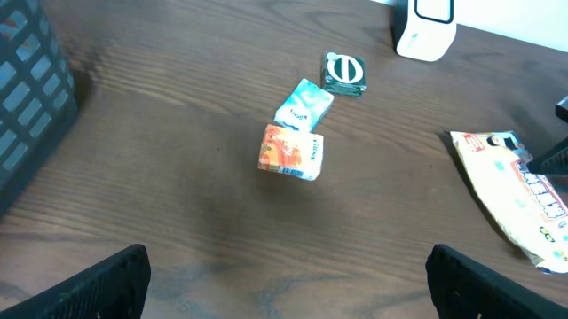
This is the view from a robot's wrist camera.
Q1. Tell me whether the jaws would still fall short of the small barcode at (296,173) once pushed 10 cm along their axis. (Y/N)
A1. Y

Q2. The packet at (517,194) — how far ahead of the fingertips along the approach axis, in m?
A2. Approx. 0.249 m

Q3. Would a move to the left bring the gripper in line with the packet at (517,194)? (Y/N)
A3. N

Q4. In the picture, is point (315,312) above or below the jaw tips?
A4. Below

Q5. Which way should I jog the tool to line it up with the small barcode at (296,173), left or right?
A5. Right

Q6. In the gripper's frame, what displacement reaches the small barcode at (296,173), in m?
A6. Right 0.013 m, then down 0.095 m, then forward 0.234 m

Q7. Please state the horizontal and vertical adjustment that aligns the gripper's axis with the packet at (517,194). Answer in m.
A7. Right 0.307 m, then down 0.135 m

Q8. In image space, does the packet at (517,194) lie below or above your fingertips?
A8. Above

